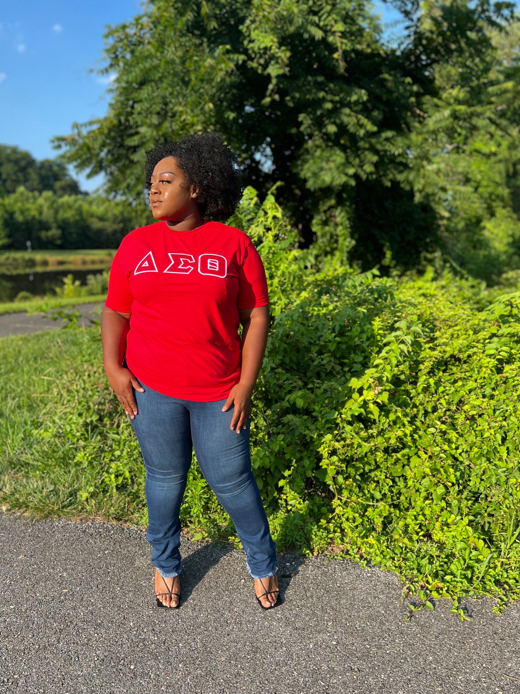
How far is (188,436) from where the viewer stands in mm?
2307

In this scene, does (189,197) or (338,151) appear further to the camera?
(338,151)

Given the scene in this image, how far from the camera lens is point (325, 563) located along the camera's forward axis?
271 centimetres

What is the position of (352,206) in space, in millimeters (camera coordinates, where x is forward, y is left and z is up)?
(9320, -1597, 2408)

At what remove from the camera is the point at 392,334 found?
115 inches

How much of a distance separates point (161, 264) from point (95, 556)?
1670 mm

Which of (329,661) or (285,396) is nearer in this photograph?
(329,661)

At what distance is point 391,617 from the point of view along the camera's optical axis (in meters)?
2.31

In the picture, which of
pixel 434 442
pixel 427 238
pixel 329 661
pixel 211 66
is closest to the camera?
pixel 329 661

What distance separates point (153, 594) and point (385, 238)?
332 inches

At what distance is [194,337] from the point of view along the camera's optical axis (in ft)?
6.96

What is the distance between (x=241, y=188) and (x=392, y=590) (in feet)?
6.46

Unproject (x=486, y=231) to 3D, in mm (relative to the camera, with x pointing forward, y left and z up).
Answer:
(18719, -7834, 3979)

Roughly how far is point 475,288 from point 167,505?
7207 mm

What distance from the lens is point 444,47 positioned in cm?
894

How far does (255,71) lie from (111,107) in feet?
8.13

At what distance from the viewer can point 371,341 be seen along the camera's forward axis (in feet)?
11.0

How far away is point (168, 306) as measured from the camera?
2.12 m

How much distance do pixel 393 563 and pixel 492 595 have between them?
442mm

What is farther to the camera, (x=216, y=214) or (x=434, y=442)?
(x=434, y=442)

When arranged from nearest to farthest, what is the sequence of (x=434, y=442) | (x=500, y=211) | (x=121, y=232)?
1. (x=434, y=442)
2. (x=500, y=211)
3. (x=121, y=232)

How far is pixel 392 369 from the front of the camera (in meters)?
2.89

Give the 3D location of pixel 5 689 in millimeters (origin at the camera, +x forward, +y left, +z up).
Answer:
(1981, 931, -1250)
